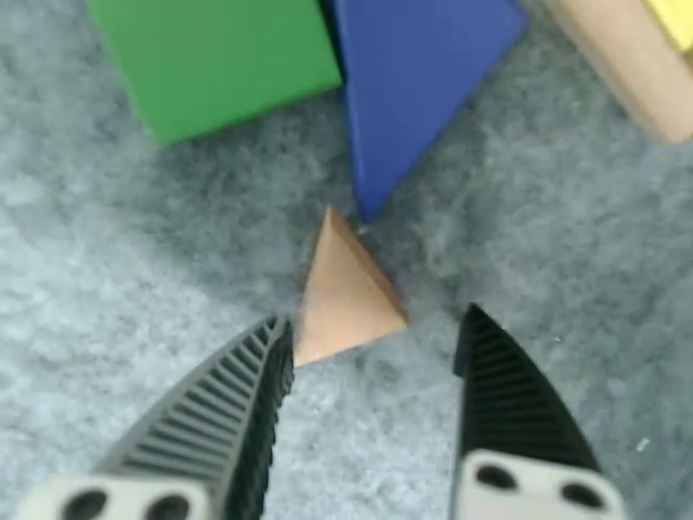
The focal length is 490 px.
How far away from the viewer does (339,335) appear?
0.11 m

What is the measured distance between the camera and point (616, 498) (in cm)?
7.1

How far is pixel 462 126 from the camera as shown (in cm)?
10.5

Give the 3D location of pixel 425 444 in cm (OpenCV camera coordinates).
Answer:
(2.4, 5.4, 14.7)

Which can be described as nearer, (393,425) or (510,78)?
(510,78)

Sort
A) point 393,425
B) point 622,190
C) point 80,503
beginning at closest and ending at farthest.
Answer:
point 80,503 < point 622,190 < point 393,425

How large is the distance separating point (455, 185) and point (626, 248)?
4.7 cm

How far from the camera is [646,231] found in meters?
0.12

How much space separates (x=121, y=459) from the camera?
3.14 inches

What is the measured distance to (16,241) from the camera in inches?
4.35

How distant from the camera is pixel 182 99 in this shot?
8.8 centimetres

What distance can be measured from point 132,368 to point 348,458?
0.222 ft

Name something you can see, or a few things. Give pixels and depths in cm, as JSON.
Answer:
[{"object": "small tan triangle", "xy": [343, 294], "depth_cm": 10.9}]

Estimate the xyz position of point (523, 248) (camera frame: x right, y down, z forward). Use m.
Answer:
(0.043, -0.003, 0.118)

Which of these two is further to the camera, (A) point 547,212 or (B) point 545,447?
(A) point 547,212

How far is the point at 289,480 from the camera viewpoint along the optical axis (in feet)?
0.50

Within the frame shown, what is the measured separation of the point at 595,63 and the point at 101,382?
138 millimetres

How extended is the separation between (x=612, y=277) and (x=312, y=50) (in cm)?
9.2
